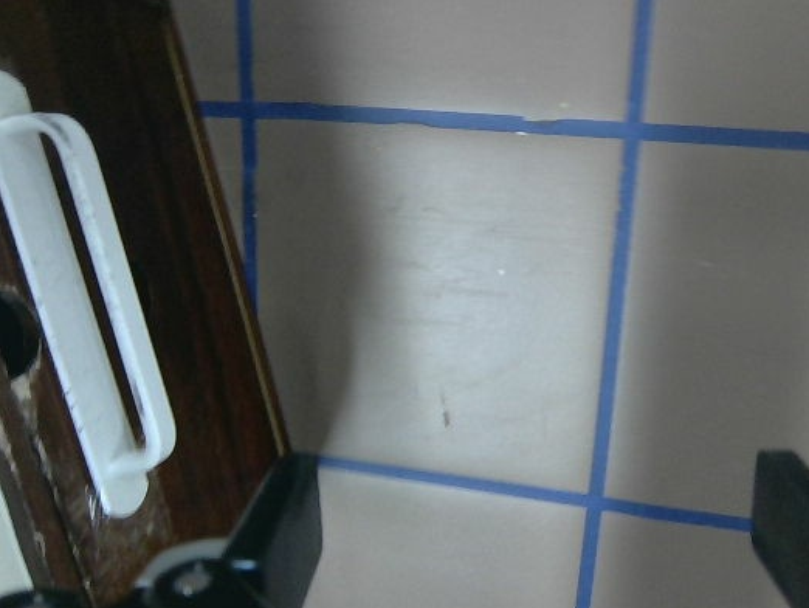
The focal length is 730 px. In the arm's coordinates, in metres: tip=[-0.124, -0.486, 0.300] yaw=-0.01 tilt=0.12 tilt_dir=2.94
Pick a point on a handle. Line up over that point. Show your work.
Handle: at (10, 124)
Going straight down, the gripper lands at: (570, 269)
Offset right in the picture ≈ -0.227 m
Offset up in the picture ≈ 0.086 m
Picture right, in the arm's axes = (cos(yaw), sin(yaw)) = (cos(-0.01), sin(-0.01)) = (1.000, -0.010)
Picture up, in the arm's axes = (-sin(yaw), cos(yaw)) = (0.010, 1.000)
Move = offset right * picture right + offset up * picture up = -0.227 * (1.000, -0.010) + 0.086 * (0.010, 1.000) = (-0.226, 0.088) m
Goal = tip + move = (-0.124, -0.486) + (-0.226, 0.088) = (-0.350, -0.398) m
Length of the move = sqrt((-0.226)^2 + 0.088^2) = 0.243 m
Lined up already (within 0.02 m)? 0.243 >= 0.02, so no
